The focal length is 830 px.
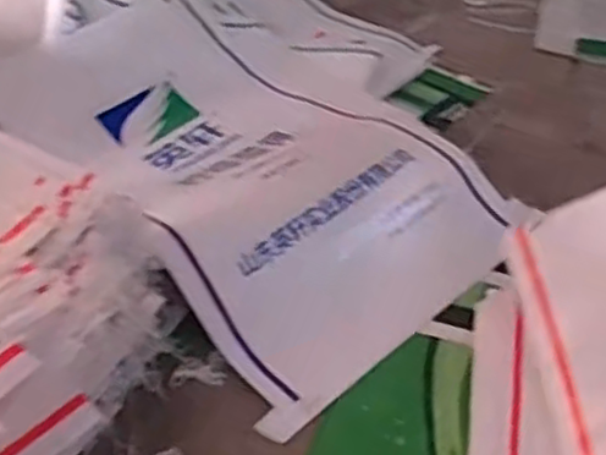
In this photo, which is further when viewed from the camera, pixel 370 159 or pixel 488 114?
pixel 488 114

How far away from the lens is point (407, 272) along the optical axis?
3.769 feet

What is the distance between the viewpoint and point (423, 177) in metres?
1.237

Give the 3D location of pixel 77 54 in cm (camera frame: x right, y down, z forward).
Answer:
(-37.1, -28.5, 133.6)

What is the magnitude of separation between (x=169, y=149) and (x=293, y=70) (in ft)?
0.979

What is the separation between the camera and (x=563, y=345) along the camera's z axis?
963mm

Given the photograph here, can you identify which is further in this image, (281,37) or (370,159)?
(281,37)

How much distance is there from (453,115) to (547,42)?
38.0 cm

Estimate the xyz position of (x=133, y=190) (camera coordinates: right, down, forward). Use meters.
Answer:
(-0.228, -0.050, 1.099)

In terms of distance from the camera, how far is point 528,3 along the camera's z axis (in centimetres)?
190.4

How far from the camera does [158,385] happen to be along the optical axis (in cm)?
100.9

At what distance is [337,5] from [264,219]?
3.120 ft

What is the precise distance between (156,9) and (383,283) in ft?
2.163

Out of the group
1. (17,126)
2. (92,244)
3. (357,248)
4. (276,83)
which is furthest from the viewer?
(276,83)

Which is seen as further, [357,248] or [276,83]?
[276,83]

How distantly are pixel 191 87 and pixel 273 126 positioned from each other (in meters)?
0.174

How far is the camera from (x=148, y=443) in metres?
0.959

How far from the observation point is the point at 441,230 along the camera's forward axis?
1194 mm

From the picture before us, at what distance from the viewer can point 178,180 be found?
1166mm

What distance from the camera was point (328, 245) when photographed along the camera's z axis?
3.670 feet

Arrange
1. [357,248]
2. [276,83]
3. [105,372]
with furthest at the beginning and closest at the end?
1. [276,83]
2. [357,248]
3. [105,372]

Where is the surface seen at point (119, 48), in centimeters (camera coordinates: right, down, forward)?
(-31.1, -30.3, 137.7)

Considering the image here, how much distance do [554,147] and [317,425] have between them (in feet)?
2.266
